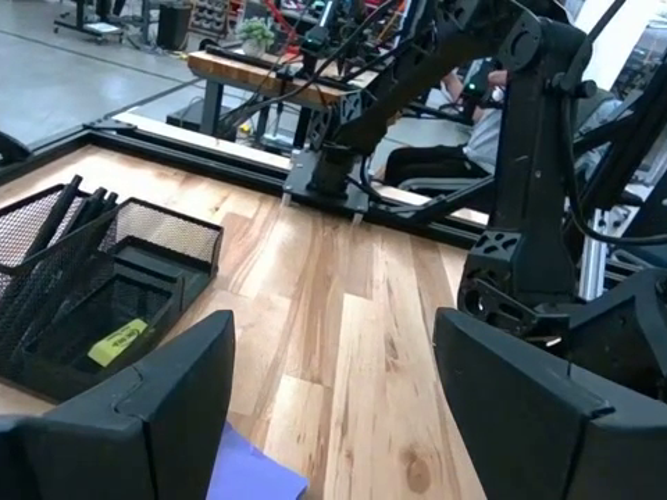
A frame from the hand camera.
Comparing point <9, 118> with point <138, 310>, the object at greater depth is point <9, 118>.
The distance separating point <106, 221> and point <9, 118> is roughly 3126 millimeters.
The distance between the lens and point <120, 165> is 621 millimeters.
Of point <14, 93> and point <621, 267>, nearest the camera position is point <621, 267>.
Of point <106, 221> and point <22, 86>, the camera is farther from point <22, 86>.
